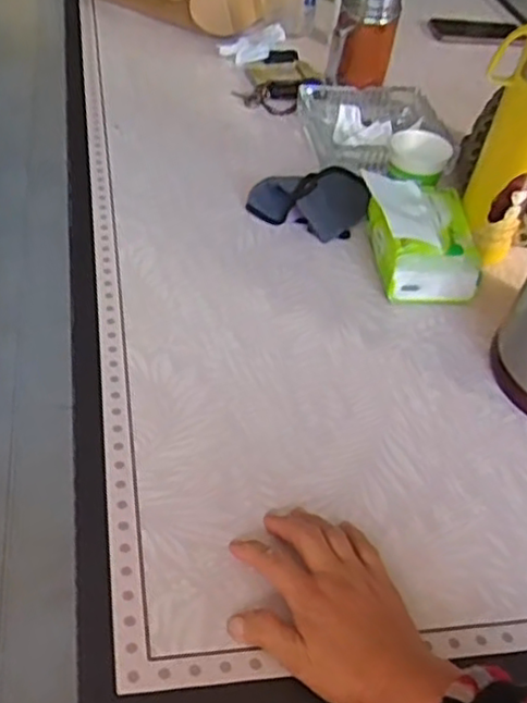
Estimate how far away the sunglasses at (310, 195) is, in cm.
89.0
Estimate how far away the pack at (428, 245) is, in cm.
83.8
